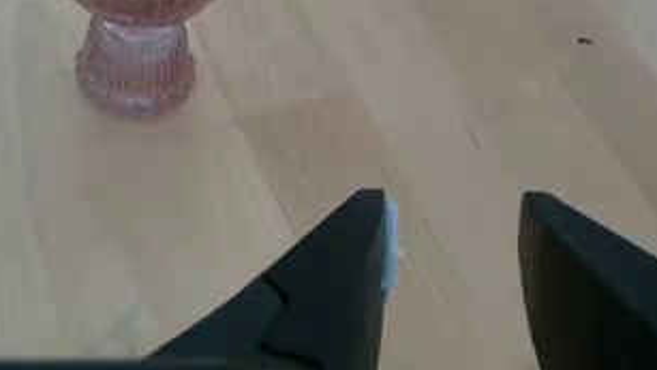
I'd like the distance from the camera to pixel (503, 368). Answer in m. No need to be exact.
0.23 meters
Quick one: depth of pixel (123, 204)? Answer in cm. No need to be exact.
22 centimeters
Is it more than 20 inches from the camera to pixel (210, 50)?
no
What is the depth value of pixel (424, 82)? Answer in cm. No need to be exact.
28 centimeters
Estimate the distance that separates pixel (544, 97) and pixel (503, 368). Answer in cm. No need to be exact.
12 centimeters
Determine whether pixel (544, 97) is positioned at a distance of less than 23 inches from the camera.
yes
